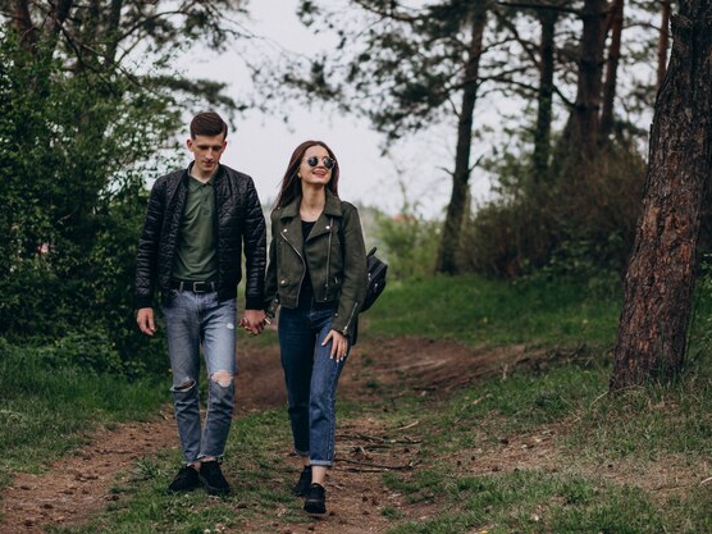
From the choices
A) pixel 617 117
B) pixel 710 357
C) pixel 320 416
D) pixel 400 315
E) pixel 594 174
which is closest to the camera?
pixel 320 416

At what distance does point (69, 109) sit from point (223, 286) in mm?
5570

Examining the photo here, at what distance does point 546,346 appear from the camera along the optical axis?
1240 cm

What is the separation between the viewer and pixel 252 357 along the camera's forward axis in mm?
15215

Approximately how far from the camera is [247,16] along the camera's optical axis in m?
17.0

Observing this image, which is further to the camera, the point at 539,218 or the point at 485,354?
the point at 539,218

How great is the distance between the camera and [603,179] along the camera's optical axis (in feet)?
50.4

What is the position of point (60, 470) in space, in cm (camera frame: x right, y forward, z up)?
(-220, 754, -152)

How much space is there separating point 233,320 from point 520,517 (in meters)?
2.16

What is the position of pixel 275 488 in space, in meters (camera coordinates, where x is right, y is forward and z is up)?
(-0.55, 6.97, -1.52)

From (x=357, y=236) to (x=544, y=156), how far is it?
13.6 m

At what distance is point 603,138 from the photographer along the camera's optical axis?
19.1 m

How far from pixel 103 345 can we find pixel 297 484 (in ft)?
14.8

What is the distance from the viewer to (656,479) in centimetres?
635

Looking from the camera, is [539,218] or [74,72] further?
[539,218]

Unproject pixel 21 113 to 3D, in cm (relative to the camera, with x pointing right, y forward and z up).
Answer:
(-346, 1045, 159)

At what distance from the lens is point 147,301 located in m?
6.57

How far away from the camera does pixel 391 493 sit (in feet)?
23.6

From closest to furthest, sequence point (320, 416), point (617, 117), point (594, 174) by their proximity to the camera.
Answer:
point (320, 416)
point (594, 174)
point (617, 117)

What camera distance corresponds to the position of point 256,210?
658 cm

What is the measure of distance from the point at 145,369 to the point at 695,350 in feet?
19.4

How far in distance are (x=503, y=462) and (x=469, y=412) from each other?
7.18 ft

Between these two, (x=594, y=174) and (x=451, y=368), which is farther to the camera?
(x=594, y=174)
